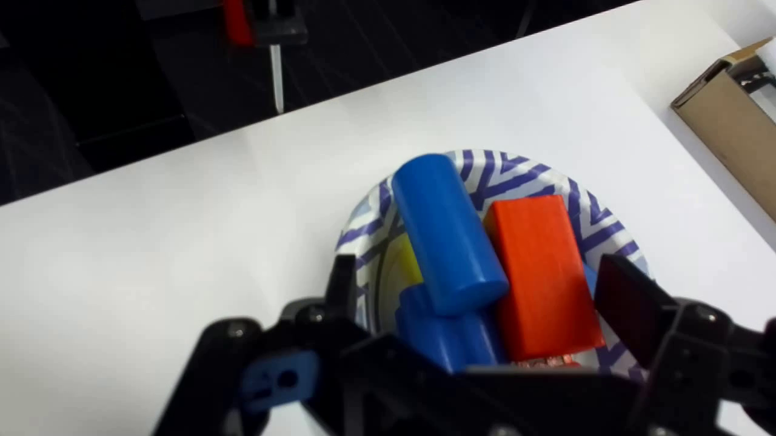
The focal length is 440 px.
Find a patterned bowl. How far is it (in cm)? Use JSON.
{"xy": [502, 176], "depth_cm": 22.4}
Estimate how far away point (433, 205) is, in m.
0.179
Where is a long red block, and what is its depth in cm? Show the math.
Location: (548, 318)
Edge pixels: (515, 199), (557, 355)
Apparent size = sqrt((557 - 515)^2 + (355 - 199)^2) = 162 px
Actual size ≈ 6.3 cm
Depth = focal length * actual size / apparent size = 440 * 6.3 / 162 = 17.1 cm
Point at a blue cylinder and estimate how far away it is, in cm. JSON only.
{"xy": [462, 270], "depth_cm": 16.3}
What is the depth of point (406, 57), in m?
1.311
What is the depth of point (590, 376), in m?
0.094
